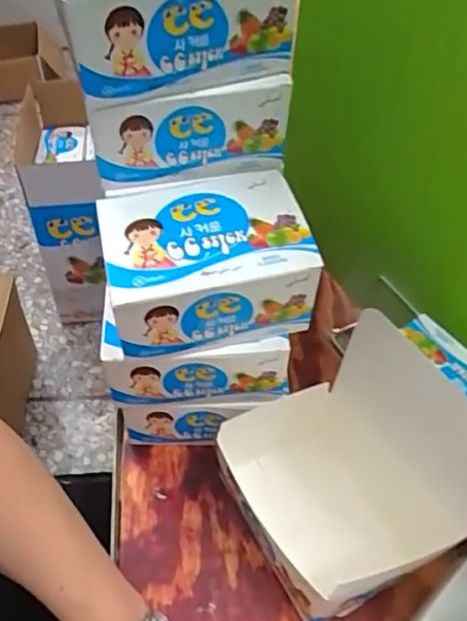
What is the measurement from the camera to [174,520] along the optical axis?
48.5 centimetres

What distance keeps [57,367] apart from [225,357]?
0.98m

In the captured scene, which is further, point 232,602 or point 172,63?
point 232,602

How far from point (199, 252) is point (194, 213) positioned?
0.124 feet

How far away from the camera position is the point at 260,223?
1.330ft

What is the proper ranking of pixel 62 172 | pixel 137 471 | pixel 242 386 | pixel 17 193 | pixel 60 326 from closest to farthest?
pixel 242 386 → pixel 137 471 → pixel 62 172 → pixel 60 326 → pixel 17 193

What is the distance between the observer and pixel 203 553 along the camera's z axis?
1.534 feet

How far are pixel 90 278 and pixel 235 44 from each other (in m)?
0.97

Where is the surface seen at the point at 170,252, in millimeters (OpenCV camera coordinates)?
(-44, -40, 392)

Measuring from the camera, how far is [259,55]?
1.285ft

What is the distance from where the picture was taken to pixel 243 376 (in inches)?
17.68

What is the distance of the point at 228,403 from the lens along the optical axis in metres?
0.48

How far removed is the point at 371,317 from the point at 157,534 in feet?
0.84

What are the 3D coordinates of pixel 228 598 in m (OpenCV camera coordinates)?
(-0.005, 0.231, 0.450)

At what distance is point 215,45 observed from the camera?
377mm

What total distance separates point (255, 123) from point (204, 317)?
0.474 ft

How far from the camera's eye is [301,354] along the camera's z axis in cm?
60.5

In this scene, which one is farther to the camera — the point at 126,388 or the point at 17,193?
the point at 17,193

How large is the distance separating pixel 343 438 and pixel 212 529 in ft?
0.44

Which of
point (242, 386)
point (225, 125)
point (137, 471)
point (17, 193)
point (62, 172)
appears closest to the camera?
point (225, 125)

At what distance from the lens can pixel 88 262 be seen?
123.9 cm

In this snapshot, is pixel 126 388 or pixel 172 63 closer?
pixel 172 63

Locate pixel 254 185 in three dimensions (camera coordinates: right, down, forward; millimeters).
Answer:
(15, -94, 436)
